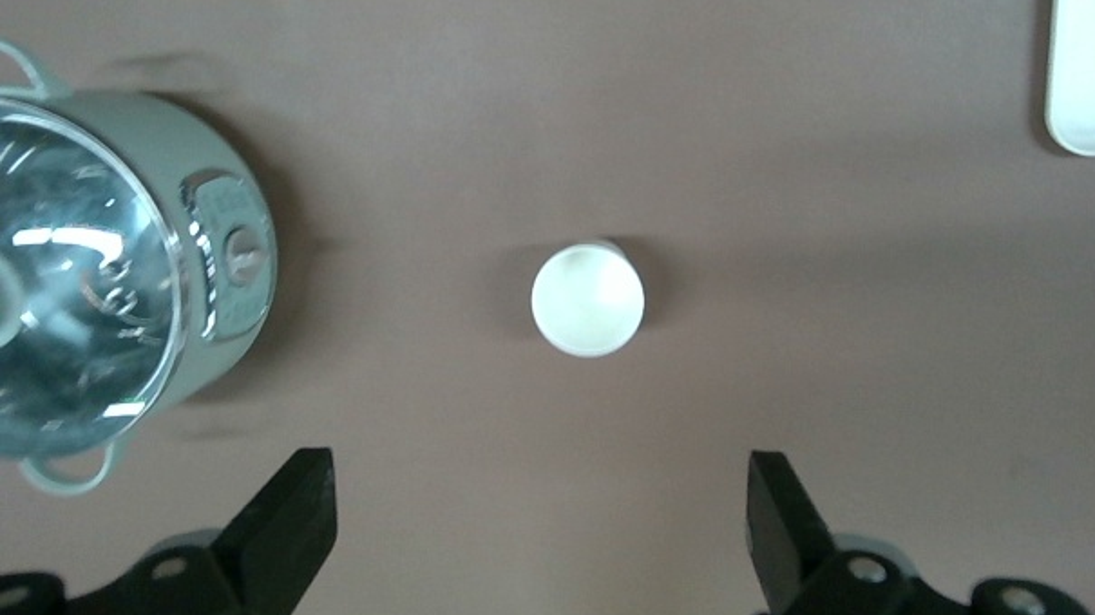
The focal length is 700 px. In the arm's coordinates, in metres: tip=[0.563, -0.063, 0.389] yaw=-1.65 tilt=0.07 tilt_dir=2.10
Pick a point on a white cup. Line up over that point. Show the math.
White cup: pixel (589, 292)
Spot straight below the gripper: (599, 249)
Gap right in the picture ≈ -0.008 m
Gap up in the picture ≈ -0.030 m
Picture right, in the arm's axes = (cos(yaw), sin(yaw)) = (cos(-1.65), sin(-1.65)) = (-0.079, -0.997)
Picture up, in the arm's axes = (-sin(yaw), cos(yaw)) = (0.997, -0.079)
Move = gap right × picture right + gap up × picture up = -0.008 × (-0.079, -0.997) + (-0.030) × (0.997, -0.079) = (-0.029, 0.010) m
Target = tip + move = (0.563, -0.063) + (-0.029, 0.010) = (0.534, -0.053) m
Length of the move = √((-0.029)² + 0.010²) = 0.031 m
Already lined up (within 0.02 m)? 0.031 ≥ 0.02, so no
